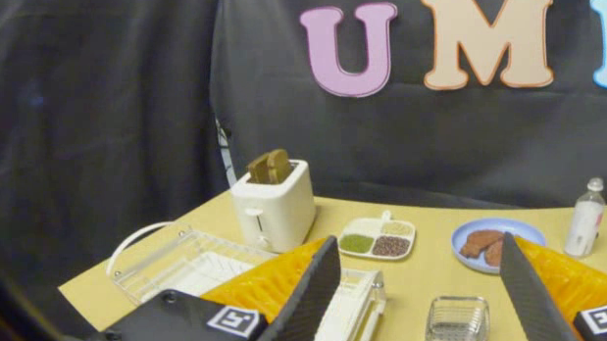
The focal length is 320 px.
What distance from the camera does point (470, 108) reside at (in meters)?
0.772

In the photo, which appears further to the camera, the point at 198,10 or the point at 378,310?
the point at 198,10

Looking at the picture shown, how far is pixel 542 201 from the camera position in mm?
742

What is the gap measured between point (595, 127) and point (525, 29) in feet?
1.236

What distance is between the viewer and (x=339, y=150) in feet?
3.427

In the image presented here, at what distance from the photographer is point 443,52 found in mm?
749

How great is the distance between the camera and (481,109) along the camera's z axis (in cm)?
75.5

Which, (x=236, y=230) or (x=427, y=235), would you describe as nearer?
(x=427, y=235)

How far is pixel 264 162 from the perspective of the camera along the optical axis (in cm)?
74.6

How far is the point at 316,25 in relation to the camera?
91.4cm

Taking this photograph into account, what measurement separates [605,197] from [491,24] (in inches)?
26.88

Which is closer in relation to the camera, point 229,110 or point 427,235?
point 427,235

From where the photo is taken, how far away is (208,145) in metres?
1.233

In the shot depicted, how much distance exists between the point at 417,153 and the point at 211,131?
0.792m

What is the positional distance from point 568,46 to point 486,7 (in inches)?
10.25

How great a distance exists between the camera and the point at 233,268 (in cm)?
65.5

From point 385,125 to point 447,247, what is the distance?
1.537 ft

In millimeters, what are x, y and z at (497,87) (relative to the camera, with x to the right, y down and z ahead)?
(506, -247, 708)

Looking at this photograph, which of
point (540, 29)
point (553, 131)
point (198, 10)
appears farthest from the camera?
point (198, 10)

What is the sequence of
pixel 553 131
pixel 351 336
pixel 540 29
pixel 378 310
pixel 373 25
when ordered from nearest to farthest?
pixel 351 336 → pixel 378 310 → pixel 540 29 → pixel 553 131 → pixel 373 25

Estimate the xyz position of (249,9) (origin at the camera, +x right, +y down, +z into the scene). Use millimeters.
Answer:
(-240, -623, 1008)

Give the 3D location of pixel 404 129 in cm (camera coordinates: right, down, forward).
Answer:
(29.5, -13.6, 90.2)

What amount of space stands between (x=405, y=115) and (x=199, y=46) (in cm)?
81.3
